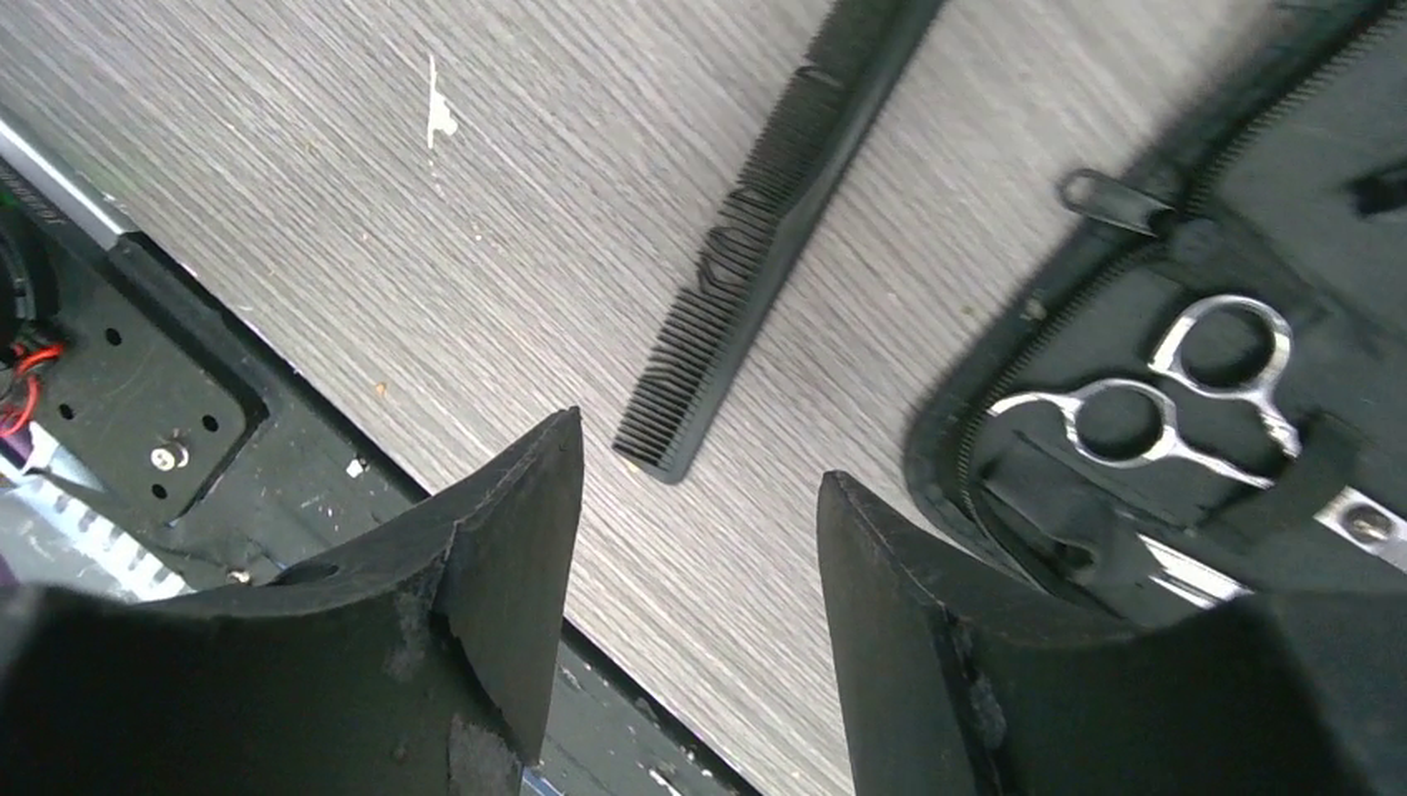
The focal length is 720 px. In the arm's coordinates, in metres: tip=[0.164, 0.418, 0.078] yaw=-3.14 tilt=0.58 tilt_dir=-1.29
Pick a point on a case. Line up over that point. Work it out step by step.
Case: pixel (1253, 211)
Spot straight below the gripper: (737, 387)
Gap right in the picture ≈ 0.121 m
Gap up in the picture ≈ 0.054 m
Picture right, in the arm's axes = (cos(yaw), sin(yaw)) = (cos(-3.14), sin(-3.14)) = (-1.000, -0.002)
Picture up, in the arm's axes = (-sin(yaw), cos(yaw)) = (0.002, -1.000)
Move = gap right × picture right + gap up × picture up = 0.121 × (-1.000, -0.002) + 0.054 × (0.002, -1.000) = (-0.121, -0.054) m
Target = tip + move = (0.164, 0.418) + (-0.121, -0.054) = (0.043, 0.364) m
Distance to move = √((-0.121)² + (-0.054)²) = 0.133 m
Lined up before the move (within 0.02 m)? 0.133 ≥ 0.02, so no
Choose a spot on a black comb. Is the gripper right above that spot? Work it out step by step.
Black comb: pixel (861, 48)
Spot straight below the gripper: (737, 387)
Gap right in the picture ≈ 0.030 m
Gap up in the picture ≈ 0.090 m
Picture right, in the arm's axes = (cos(yaw), sin(yaw)) = (cos(-3.14), sin(-3.14)) = (-1.000, -0.002)
Picture up, in the arm's axes = (-sin(yaw), cos(yaw)) = (0.002, -1.000)
Move = gap right × picture right + gap up × picture up = 0.030 × (-1.000, -0.002) + 0.090 × (0.002, -1.000) = (-0.030, -0.090) m
Target = tip + move = (0.164, 0.418) + (-0.030, -0.090) = (0.134, 0.328) m
Distance to move = √((-0.030)² + (-0.090)²) = 0.095 m
Lined up (within 0.02 m)? 0.095 ≥ 0.02, so no
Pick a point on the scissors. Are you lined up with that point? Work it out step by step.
Scissors: pixel (1253, 390)
Spot straight below the gripper: (737, 387)
Gap right in the picture ≈ 0.130 m
Gap up in the picture ≈ 0.011 m
Picture right, in the arm's axes = (cos(yaw), sin(yaw)) = (cos(-3.14), sin(-3.14)) = (-1.000, -0.002)
Picture up, in the arm's axes = (-sin(yaw), cos(yaw)) = (0.002, -1.000)
Move = gap right × picture right + gap up × picture up = 0.130 × (-1.000, -0.002) + 0.011 × (0.002, -1.000) = (-0.130, -0.011) m
Target = tip + move = (0.164, 0.418) + (-0.130, -0.011) = (0.034, 0.407) m
Distance to move = √((-0.130)² + (-0.011)²) = 0.130 m
Lined up (within 0.02 m)? 0.130 ≥ 0.02, so no
